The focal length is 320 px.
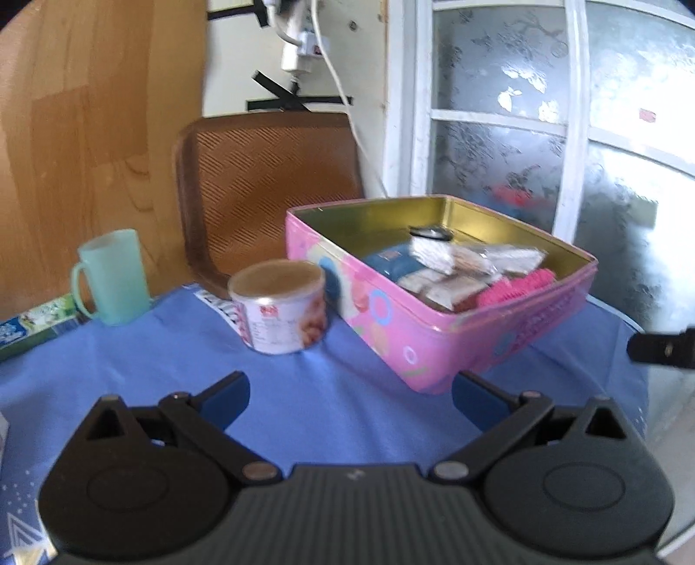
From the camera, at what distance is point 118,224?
36.3 cm

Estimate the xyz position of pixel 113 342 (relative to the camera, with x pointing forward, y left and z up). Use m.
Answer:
(0.276, 0.261, -0.047)

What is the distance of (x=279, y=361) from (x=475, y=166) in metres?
0.567

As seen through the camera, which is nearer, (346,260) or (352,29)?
(346,260)

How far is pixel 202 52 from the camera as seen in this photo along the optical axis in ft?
1.090

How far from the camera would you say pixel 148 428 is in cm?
7.7

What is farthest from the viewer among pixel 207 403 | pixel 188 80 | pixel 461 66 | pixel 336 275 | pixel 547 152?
pixel 461 66

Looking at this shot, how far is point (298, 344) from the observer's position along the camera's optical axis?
271 millimetres

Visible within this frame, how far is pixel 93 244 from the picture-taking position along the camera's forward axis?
289 millimetres

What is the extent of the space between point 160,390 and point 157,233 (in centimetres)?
28.7

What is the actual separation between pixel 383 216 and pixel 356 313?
0.265 m

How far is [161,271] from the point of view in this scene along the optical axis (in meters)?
0.420

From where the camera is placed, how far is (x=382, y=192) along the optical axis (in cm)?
72.5

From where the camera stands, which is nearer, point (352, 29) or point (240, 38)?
point (240, 38)

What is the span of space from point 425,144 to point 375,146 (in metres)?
0.110

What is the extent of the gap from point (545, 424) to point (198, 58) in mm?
547

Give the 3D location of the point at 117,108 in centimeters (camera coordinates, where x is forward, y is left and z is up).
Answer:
(28.9, 32.0, 25.7)

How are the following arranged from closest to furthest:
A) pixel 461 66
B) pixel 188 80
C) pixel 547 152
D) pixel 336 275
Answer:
pixel 336 275 → pixel 188 80 → pixel 547 152 → pixel 461 66

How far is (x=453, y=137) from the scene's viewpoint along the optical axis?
2.000 ft

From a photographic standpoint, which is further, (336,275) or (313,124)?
(313,124)

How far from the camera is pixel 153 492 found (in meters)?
0.045

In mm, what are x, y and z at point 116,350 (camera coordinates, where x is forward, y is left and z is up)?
(263, 245, -53)

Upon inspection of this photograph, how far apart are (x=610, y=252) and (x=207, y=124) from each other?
2.231 ft
